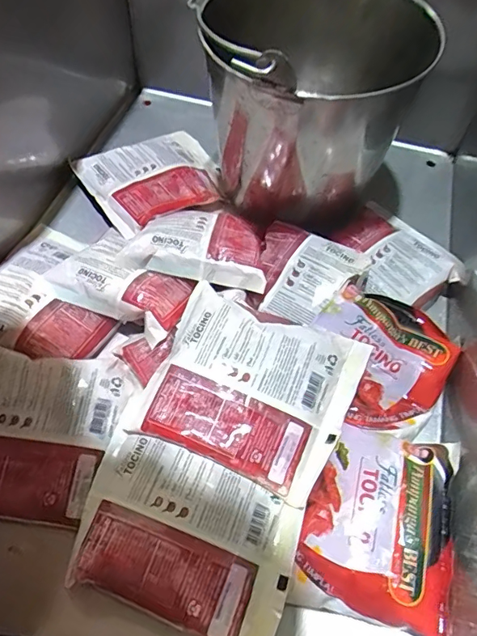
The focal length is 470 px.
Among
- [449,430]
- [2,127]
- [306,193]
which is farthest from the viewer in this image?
[2,127]

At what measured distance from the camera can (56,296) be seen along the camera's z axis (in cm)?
44.7

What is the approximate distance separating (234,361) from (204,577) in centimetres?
16.1

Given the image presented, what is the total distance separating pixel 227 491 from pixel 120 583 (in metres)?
0.10

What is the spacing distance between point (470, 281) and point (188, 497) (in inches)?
13.31

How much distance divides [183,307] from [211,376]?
0.284 ft

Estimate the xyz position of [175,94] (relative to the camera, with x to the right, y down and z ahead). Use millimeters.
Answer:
(-90, -317, 673)

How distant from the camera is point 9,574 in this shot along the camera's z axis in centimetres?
36.0

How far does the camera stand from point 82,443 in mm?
390

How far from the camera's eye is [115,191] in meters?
0.53

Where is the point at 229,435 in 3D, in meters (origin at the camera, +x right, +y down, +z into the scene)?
(-0.007, 0.092, 0.373)

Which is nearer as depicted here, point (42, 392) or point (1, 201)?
point (42, 392)

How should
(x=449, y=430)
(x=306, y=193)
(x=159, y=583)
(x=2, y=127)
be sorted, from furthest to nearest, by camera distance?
(x=2, y=127)
(x=306, y=193)
(x=449, y=430)
(x=159, y=583)

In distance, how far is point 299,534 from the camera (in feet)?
1.18

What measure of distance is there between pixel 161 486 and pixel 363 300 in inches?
9.36

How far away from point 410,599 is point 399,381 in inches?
6.55

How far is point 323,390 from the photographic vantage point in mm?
400

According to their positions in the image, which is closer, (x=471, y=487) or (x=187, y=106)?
(x=471, y=487)

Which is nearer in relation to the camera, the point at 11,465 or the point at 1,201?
the point at 11,465

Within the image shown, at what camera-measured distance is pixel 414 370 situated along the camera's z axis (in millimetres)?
418

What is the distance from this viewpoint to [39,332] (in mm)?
428

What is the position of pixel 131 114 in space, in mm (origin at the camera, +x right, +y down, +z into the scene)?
(-149, -283, 661)

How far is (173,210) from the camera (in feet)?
1.69
